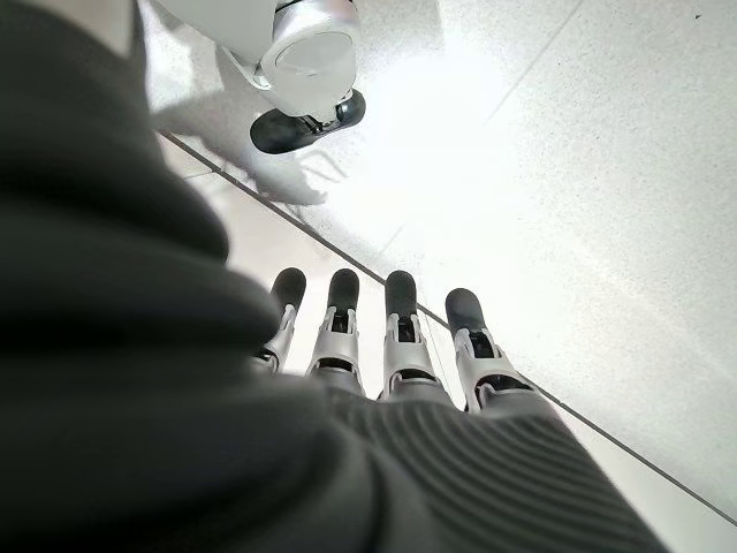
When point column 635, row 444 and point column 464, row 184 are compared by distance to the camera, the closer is point column 464, row 184.
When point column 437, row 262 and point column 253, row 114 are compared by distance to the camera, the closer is point column 253, row 114.
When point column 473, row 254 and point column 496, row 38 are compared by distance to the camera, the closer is point column 496, row 38.
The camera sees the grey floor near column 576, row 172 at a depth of 23.4 in.
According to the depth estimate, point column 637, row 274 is 25.6 in from the camera.
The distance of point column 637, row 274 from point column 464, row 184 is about 15.1 in.
